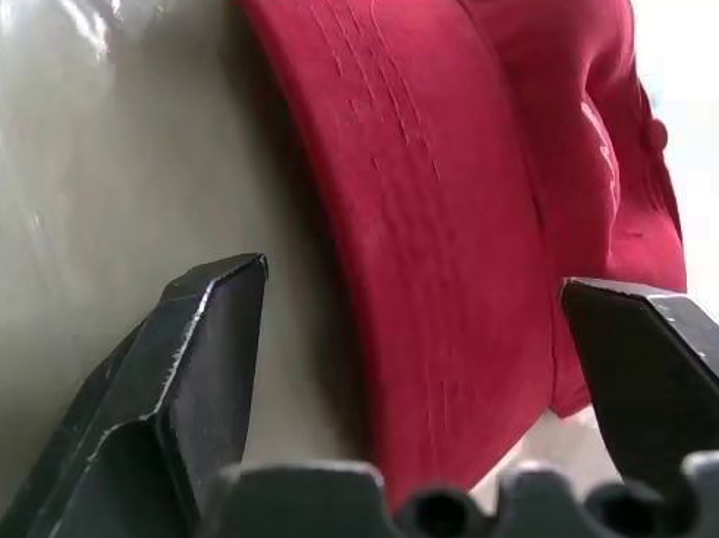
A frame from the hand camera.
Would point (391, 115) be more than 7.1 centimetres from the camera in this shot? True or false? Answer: true
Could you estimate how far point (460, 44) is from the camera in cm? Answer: 13.7 centimetres
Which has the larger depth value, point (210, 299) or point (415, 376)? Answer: point (415, 376)
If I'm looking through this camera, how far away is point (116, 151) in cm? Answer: 9.7 centimetres
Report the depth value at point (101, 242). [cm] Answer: 9.2 centimetres
